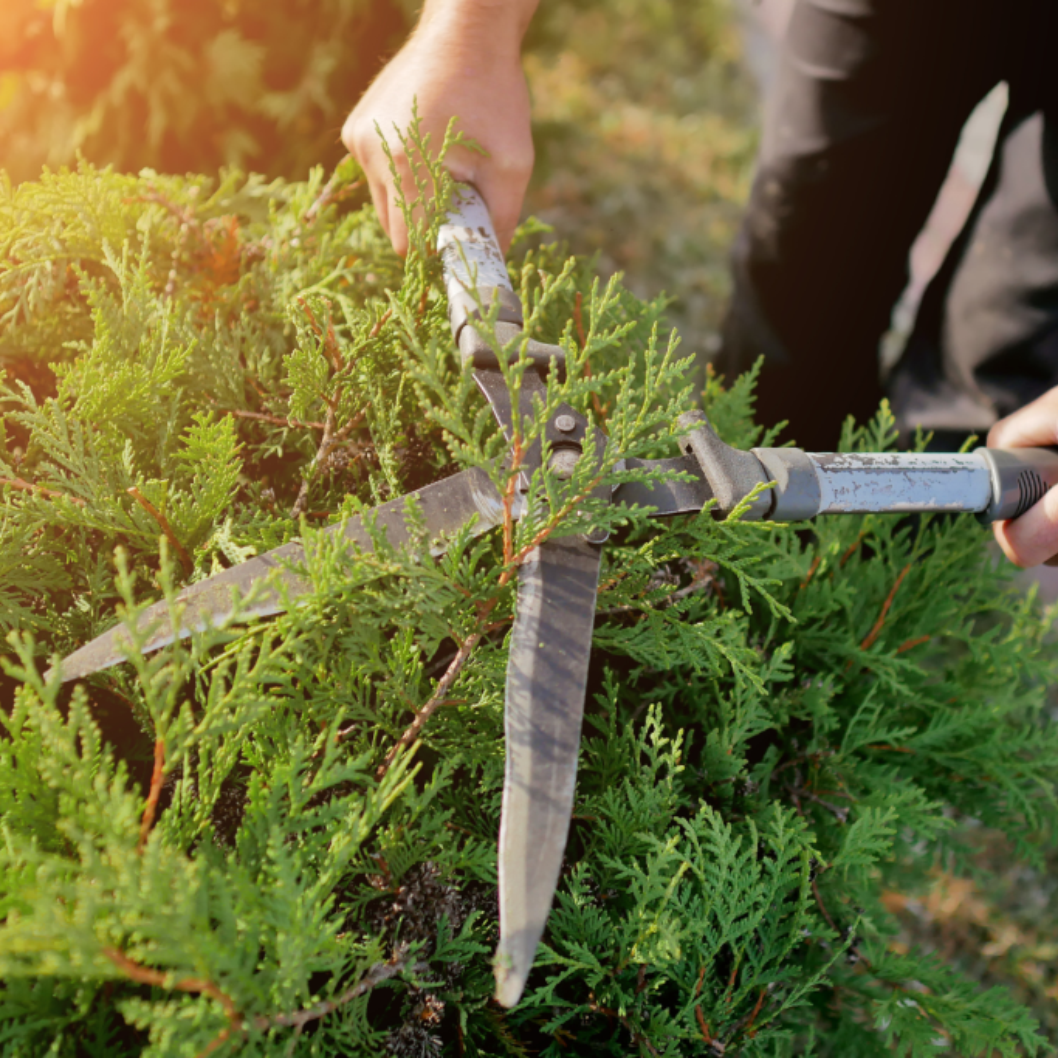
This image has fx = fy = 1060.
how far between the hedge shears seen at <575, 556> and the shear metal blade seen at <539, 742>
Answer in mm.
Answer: 85 millimeters
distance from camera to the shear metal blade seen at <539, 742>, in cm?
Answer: 45.2 centimeters
